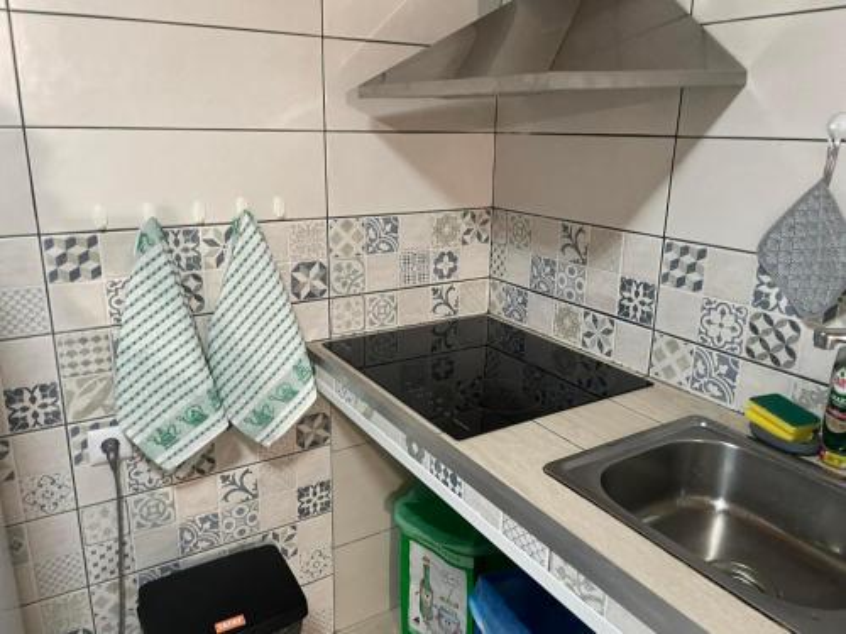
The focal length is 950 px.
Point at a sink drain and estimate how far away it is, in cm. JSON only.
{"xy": [745, 575], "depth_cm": 148.5}
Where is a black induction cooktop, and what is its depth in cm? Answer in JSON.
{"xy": [481, 374], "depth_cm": 187.8}
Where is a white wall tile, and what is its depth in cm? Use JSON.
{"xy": [166, 75], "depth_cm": 169.6}
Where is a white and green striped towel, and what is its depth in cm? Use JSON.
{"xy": [163, 362], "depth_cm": 173.9}
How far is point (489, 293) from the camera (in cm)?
219.6
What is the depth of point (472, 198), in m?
2.10
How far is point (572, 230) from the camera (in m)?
1.92
